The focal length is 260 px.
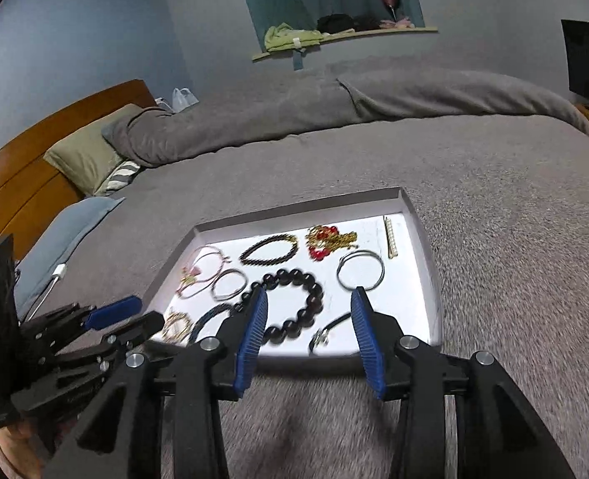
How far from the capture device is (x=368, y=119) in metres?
0.595

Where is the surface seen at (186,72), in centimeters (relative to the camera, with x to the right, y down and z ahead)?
(-104.4, -156.6, 189.8)

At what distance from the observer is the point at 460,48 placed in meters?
1.343

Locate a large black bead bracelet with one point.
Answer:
(293, 305)

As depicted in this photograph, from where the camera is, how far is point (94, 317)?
163 millimetres

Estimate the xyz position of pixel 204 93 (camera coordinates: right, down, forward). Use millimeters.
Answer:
(-887, -1399, 2088)

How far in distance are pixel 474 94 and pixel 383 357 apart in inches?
28.20

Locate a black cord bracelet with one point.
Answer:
[327,330]

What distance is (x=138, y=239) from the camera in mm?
472

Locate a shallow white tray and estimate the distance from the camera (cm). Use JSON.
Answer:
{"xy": [408, 279], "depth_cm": 21.0}

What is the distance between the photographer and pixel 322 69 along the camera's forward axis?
1011 millimetres

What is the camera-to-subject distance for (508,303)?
0.490ft

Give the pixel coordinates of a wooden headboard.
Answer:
(27, 156)

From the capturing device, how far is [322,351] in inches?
7.32

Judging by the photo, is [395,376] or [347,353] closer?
[395,376]

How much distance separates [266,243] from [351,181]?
6.48 inches

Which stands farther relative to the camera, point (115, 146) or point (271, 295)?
point (115, 146)

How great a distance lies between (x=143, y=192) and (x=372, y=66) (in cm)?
105.3

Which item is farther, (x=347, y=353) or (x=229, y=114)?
(x=229, y=114)

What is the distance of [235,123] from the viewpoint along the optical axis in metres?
0.747

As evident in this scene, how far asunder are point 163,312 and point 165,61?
7.682 feet
